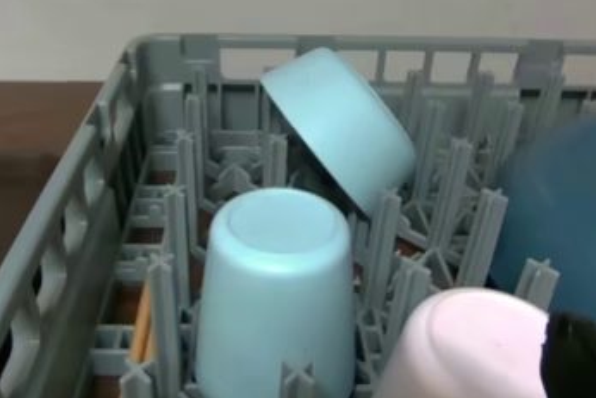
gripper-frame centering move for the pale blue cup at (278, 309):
right: 1 cm and down: 7 cm
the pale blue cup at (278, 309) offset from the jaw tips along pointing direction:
9 cm
